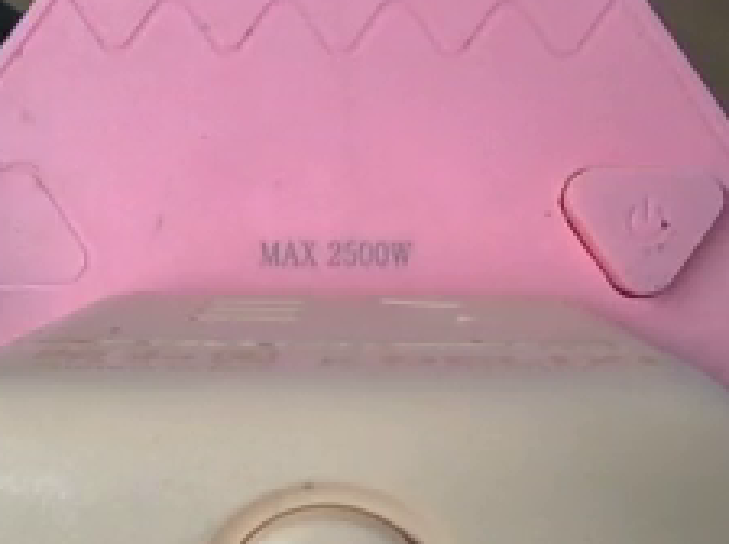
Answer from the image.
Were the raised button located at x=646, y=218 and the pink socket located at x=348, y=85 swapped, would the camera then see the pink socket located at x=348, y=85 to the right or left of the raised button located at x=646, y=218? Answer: right
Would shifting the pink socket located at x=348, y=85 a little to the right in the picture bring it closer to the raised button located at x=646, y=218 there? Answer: yes
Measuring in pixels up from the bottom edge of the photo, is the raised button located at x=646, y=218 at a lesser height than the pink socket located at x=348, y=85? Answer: yes
